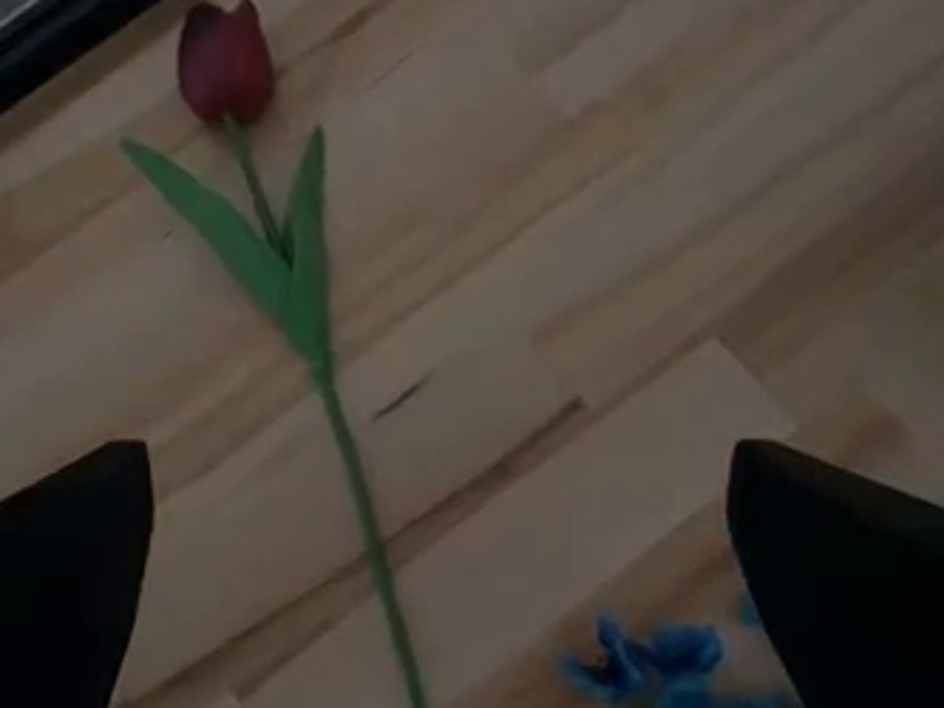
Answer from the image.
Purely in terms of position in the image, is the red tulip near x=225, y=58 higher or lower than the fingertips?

In the image, the red tulip near x=225, y=58 appears higher than the fingertips.

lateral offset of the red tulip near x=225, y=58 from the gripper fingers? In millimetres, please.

62mm left, approximately.

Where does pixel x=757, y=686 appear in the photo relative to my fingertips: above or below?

In the photo, pixel x=757, y=686 is below the fingertips.

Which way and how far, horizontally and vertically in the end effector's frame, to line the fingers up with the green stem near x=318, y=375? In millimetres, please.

The gripper should go 26mm left and 74mm down.

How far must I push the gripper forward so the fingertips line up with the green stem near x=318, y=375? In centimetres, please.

Approximately 20.9cm.

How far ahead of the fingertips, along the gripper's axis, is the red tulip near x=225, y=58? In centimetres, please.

Looks like 26.3cm.

